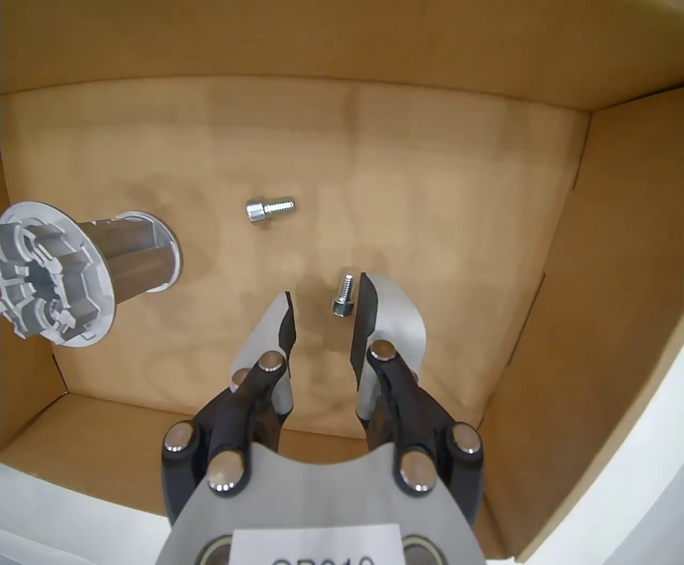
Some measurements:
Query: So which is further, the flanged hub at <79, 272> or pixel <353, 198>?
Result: pixel <353, 198>
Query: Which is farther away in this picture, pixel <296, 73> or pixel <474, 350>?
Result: pixel <474, 350>
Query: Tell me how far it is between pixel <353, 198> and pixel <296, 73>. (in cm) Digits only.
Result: 6.1
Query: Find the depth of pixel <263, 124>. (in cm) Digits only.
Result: 12.0
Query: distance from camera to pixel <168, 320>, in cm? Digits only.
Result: 16.1
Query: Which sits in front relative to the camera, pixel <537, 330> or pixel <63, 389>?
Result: pixel <537, 330>
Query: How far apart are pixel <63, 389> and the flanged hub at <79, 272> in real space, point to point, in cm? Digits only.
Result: 17.0
